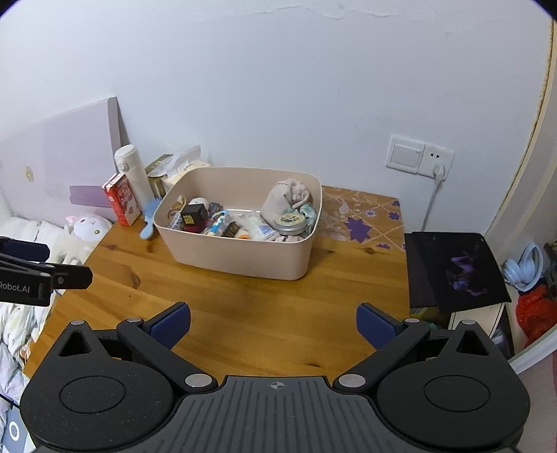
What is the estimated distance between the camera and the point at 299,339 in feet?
1.297

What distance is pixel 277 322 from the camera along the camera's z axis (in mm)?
422

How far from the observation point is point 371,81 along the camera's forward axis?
0.474 meters

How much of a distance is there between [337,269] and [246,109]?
442 mm

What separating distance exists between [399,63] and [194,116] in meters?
0.526

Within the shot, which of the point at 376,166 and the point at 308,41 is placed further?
the point at 376,166

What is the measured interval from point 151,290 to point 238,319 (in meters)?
0.196

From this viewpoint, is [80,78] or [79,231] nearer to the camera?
[80,78]

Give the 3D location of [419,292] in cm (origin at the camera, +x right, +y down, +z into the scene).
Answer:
(31.9, 9.4, 50.8)

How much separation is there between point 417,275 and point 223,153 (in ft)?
1.937

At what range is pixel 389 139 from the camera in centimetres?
55.8

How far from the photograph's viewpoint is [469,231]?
0.650 m

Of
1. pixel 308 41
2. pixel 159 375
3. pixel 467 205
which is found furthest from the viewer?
pixel 467 205

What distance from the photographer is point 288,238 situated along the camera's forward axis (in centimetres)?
45.0

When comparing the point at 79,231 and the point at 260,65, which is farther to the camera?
the point at 79,231

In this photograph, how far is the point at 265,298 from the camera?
1.498 ft

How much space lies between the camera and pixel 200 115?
607mm

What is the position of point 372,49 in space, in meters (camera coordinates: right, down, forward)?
(0.217, -0.437, 0.421)

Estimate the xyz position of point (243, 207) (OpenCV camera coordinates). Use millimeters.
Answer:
(-71, -98, 608)

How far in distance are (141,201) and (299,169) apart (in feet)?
1.361

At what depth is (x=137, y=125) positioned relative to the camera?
2.056ft

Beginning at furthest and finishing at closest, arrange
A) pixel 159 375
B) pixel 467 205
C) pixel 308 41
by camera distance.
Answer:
pixel 467 205, pixel 308 41, pixel 159 375

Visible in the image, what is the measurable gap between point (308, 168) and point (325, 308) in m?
0.382
